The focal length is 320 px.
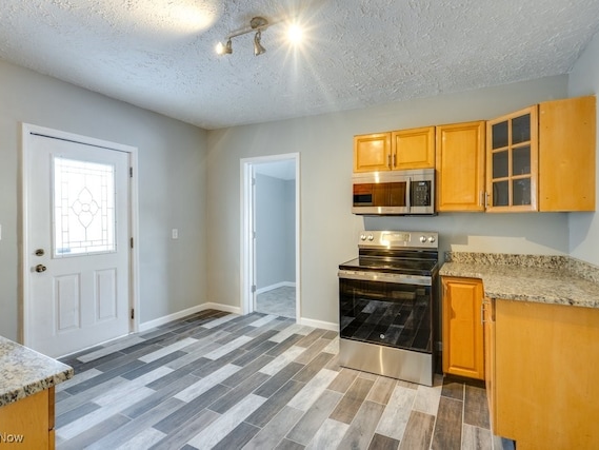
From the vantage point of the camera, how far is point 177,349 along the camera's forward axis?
10.3 ft

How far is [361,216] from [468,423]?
2.02 metres

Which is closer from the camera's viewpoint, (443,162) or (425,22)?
(425,22)

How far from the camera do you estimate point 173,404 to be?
88.2 inches

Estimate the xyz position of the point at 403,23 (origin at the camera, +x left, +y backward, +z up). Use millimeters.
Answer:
(-656, -2018, 1264)

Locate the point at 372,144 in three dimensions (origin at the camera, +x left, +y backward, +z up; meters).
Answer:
(-0.70, -3.09, 0.77)

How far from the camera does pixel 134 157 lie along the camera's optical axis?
140 inches

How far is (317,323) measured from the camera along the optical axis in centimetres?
378

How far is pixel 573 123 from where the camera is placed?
7.09 ft

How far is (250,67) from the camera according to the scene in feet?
8.63

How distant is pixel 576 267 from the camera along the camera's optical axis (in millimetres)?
2386

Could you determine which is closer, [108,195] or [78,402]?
[78,402]

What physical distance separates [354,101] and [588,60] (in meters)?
1.84

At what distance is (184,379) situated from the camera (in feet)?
8.42

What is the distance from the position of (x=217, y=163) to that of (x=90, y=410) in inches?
122

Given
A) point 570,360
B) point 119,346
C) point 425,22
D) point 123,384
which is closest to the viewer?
point 570,360

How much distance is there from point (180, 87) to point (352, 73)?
1.58 metres

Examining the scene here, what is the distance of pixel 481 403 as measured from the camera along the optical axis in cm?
224

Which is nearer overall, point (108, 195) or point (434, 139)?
point (434, 139)

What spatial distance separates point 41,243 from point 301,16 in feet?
9.21

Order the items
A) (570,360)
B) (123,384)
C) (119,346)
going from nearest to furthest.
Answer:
(570,360), (123,384), (119,346)

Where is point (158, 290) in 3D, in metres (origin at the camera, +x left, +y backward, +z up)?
(1.67, -3.84, -0.78)

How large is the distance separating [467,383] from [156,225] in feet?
11.5
